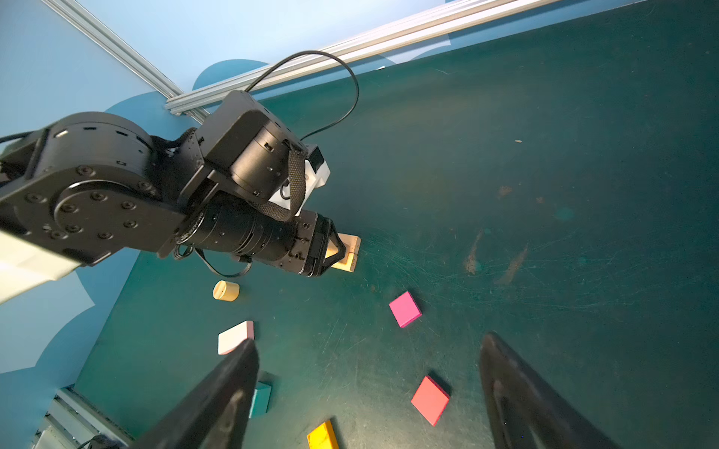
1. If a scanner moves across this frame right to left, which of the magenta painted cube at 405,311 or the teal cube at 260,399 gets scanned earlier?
The magenta painted cube
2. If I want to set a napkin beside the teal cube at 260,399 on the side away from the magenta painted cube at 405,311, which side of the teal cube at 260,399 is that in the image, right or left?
Left
